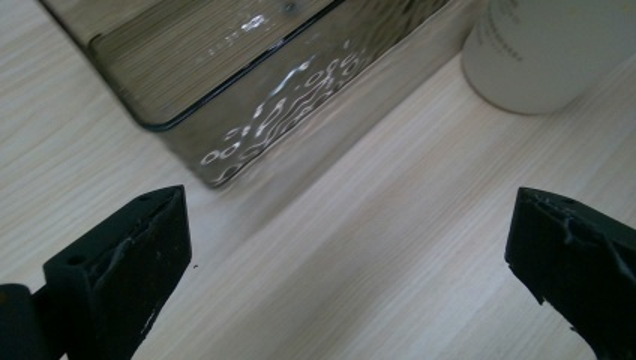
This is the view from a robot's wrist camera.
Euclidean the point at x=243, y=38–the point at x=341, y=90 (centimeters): 8.1
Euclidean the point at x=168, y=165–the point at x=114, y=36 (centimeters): 11.2
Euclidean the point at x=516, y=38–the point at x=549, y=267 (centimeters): 15.0
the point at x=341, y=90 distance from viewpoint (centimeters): 21.8
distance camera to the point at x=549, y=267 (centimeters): 7.5
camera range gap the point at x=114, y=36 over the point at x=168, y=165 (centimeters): 3.1
